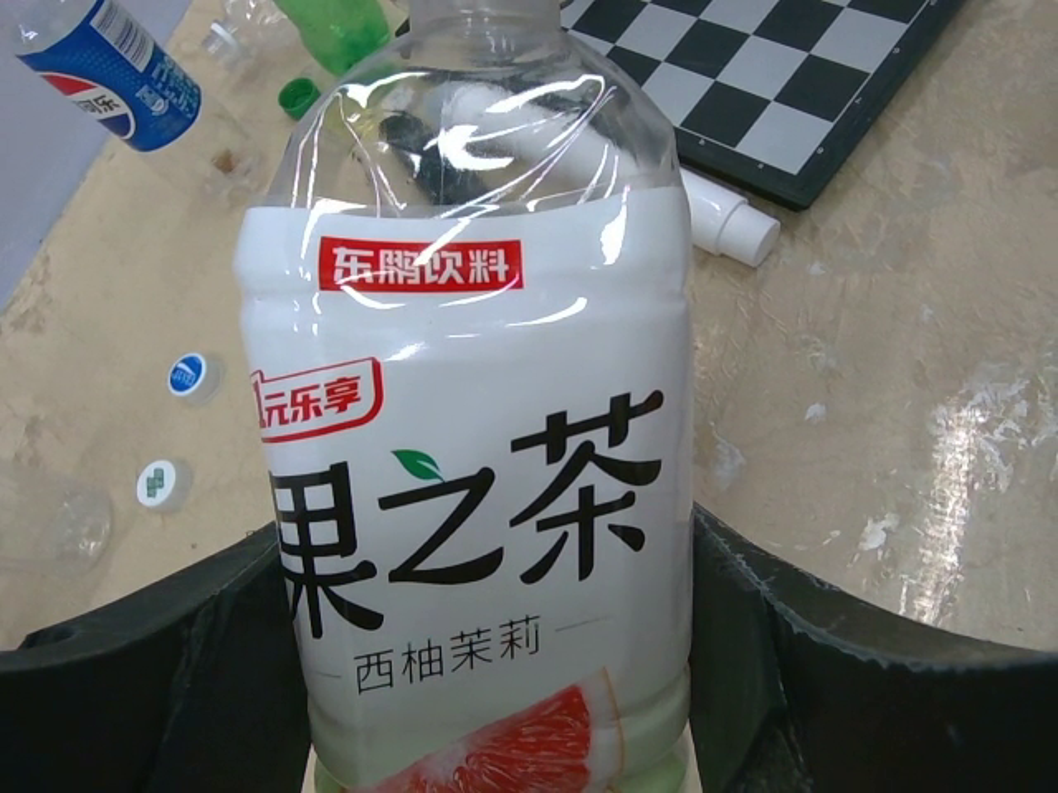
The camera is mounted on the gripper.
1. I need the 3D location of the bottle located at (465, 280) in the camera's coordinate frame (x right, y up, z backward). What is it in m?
-0.010, 0.016, -0.084
